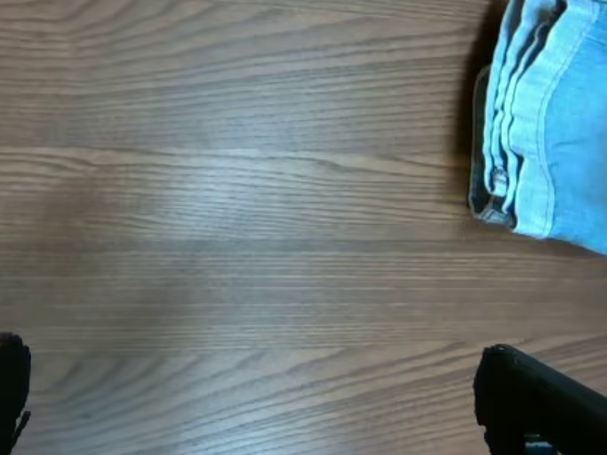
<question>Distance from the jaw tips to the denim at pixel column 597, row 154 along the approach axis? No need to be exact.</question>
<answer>31 centimeters</answer>
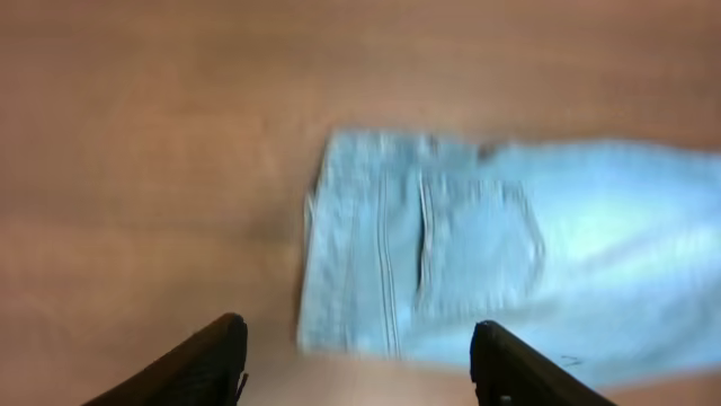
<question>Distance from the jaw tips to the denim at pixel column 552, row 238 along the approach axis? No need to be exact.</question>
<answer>23 centimeters</answer>
